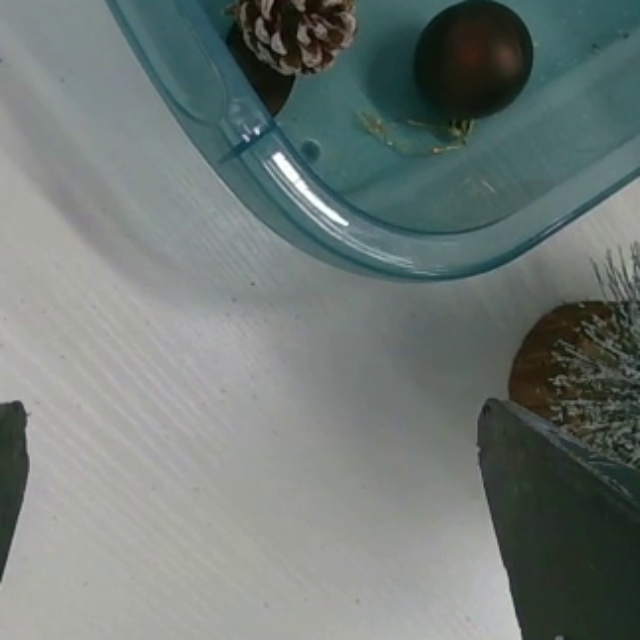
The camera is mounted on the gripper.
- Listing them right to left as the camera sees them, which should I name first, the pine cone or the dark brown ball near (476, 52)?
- the dark brown ball
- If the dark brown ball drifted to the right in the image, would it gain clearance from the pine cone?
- yes
